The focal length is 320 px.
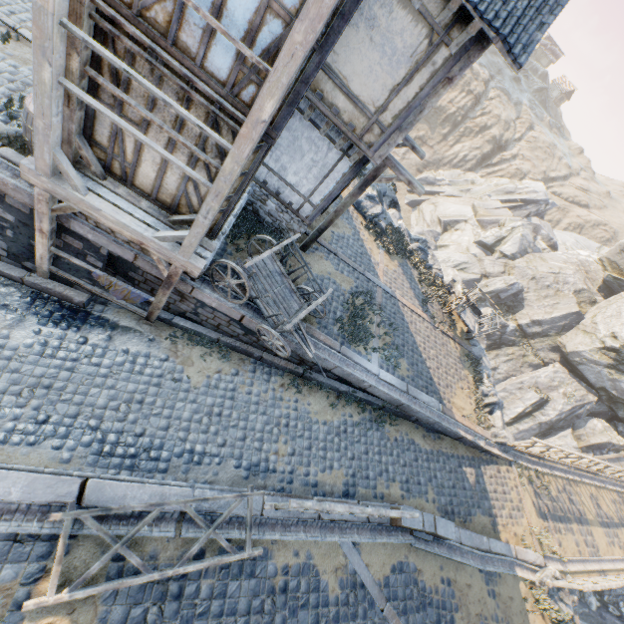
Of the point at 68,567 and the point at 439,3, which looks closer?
the point at 68,567

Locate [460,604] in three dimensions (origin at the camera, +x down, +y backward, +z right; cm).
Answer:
(759, -826, 384)

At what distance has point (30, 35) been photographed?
8372mm

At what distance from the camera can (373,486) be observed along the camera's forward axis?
969cm

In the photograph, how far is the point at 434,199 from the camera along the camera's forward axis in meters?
40.8

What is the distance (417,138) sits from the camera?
146 ft

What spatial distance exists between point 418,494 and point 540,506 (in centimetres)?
614

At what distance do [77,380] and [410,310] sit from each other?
11.5m

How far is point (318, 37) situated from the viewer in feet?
13.9

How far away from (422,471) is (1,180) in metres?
13.4

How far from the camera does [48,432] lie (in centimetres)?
713

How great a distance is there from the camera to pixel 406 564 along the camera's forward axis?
785cm

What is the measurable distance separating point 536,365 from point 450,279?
19266 mm

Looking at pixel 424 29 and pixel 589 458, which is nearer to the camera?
pixel 424 29

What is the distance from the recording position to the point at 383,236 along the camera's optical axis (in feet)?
46.9

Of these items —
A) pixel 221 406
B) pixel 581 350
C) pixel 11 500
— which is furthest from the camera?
pixel 581 350

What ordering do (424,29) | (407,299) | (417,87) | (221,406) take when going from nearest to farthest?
(424,29) → (417,87) → (221,406) → (407,299)

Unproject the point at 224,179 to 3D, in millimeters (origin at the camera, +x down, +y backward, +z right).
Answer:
(-2188, -5293, -1442)

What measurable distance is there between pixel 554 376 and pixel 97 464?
32700mm

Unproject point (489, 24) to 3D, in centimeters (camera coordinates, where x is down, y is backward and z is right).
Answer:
(-486, -535, 301)

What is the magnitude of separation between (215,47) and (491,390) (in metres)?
14.8

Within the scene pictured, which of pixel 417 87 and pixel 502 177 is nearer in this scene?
pixel 417 87

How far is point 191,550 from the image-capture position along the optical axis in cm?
543
